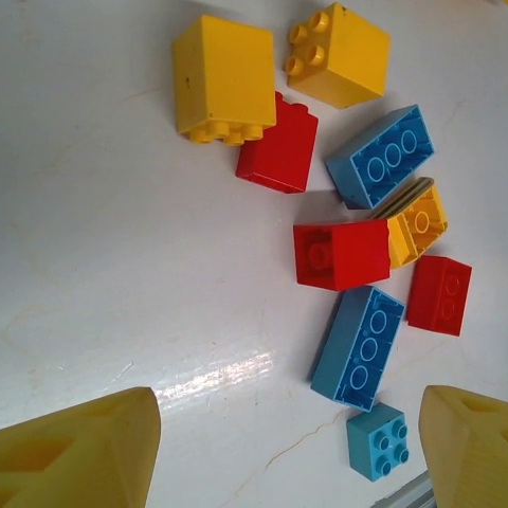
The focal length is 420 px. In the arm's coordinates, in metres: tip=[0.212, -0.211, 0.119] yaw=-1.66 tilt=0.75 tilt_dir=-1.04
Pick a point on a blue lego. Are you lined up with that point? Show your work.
Blue lego: at (364, 327)
Where the gripper would land, going straight down: (142, 329)
Error right in the image ≈ 0.116 m
Error up in the image ≈ -0.012 m
Image right, in the arm's axes = (cos(yaw), sin(yaw)) = (cos(-1.66), sin(-1.66)) = (-0.089, -0.996)
Image up, in the arm's axes = (-sin(yaw), cos(yaw)) = (0.996, -0.089)
Move = error right × image right + error up × image up = 0.116 × (-0.089, -0.996) + (-0.012) × (0.996, -0.089) = (-0.022, -0.114) m
New position = tip + move = (0.212, -0.211) + (-0.022, -0.114) = (0.190, -0.325) m
Length of the move = √((-0.022)² + (-0.114)²) = 0.116 m
Lined up (within 0.02 m)? 0.116 ≥ 0.02, so no
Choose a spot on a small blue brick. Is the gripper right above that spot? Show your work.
Small blue brick: at (377, 433)
Where the gripper would land, going straight down: (142, 329)
Error right in the image ≈ 0.129 m
Error up in the image ≈ -0.077 m
Image right, in the arm's axes = (cos(yaw), sin(yaw)) = (cos(-1.66), sin(-1.66)) = (-0.089, -0.996)
Image up, in the arm's axes = (-sin(yaw), cos(yaw)) = (0.996, -0.089)
Move = error right × image right + error up × image up = 0.129 × (-0.089, -0.996) + (-0.077) × (0.996, -0.089) = (-0.088, -0.122) m
New position = tip + move = (0.212, -0.211) + (-0.088, -0.122) = (0.124, -0.333) m
Length of the move = √((-0.088)² + (-0.122)²) = 0.150 m
Lined up (within 0.02 m)? 0.150 ≥ 0.02, so no
